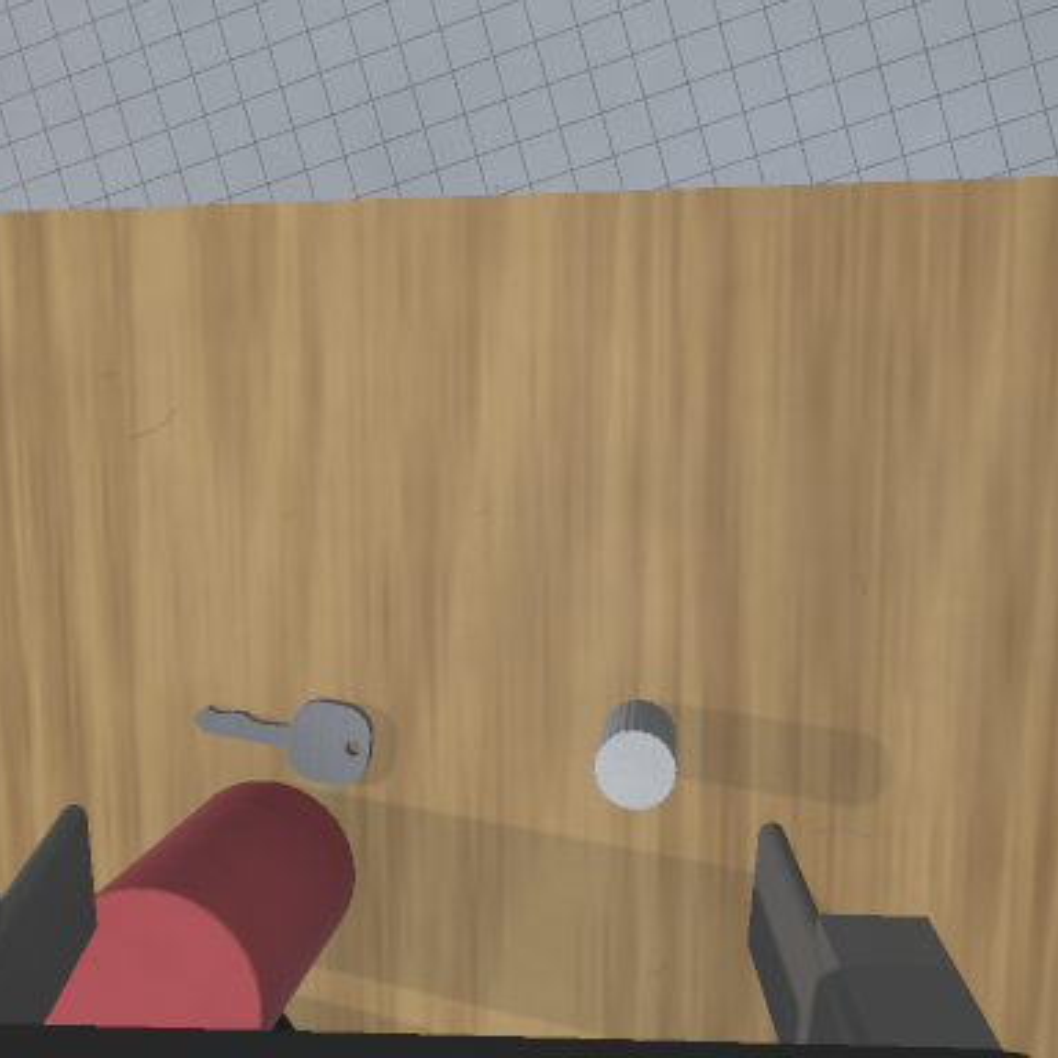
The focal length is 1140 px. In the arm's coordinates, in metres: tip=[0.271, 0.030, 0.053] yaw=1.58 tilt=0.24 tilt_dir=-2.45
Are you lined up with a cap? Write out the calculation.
Cap: at (637, 756)
Where the gripper would land: (521, 693)
Gap right in the image ≈ 0.030 m
Gap up in the image ≈ -0.005 m
Image right, in the arm's axes = (cos(yaw), sin(yaw)) = (cos(1.58), sin(1.58)) = (-0.009, 1.000)
Image up, in the arm's axes = (-sin(yaw), cos(yaw)) = (-1.000, -0.009)
Move = gap right * image right + gap up * image up = 0.030 * (-0.009, 1.000) + (-0.005) * (-1.000, -0.009) = (0.005, 0.030) m
Target = tip + move = (0.271, 0.030) + (0.005, 0.030) = (0.276, 0.060) m
Length of the move = sqrt(0.005^2 + 0.030^2) = 0.030 m
Lined up (within 0.02 m)? 0.030 >= 0.02, so no
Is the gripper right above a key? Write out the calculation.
Key: at (307, 737)
Where the gripper would land: (521, 693)
Gap right in the image ≈ -0.054 m
Gap up in the image ≈ -0.015 m
Image right, in the arm's axes = (cos(yaw), sin(yaw)) = (cos(1.58), sin(1.58)) = (-0.009, 1.000)
Image up, in the arm's axes = (-sin(yaw), cos(yaw)) = (-1.000, -0.009)
Move = gap right * image right + gap up * image up = -0.054 * (-0.009, 1.000) + (-0.015) * (-1.000, -0.009) = (0.015, -0.054) m
Target = tip + move = (0.271, 0.030) + (0.015, -0.054) = (0.286, -0.024) m
Length of the move = sqrt(0.015^2 + (-0.054)^2) = 0.056 m
Lined up (within 0.02 m)? 0.056 >= 0.02, so no
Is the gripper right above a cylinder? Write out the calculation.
Cylinder: at (216, 916)
Where the gripper would land: (521, 693)
Gap right in the image ≈ -0.051 m
Gap up in the image ≈ -0.033 m
Image right, in the arm's axes = (cos(yaw), sin(yaw)) = (cos(1.58), sin(1.58)) = (-0.009, 1.000)
Image up, in the arm's axes = (-sin(yaw), cos(yaw)) = (-1.000, -0.009)
Move = gap right * image right + gap up * image up = -0.051 * (-0.009, 1.000) + (-0.033) * (-1.000, -0.009) = (0.033, -0.051) m
Target = tip + move = (0.271, 0.030) + (0.033, -0.051) = (0.304, -0.021) m
Length of the move = sqrt(0.033^2 + (-0.051)^2) = 0.061 m
Lined up (within 0.02 m)? 0.061 >= 0.02, so no
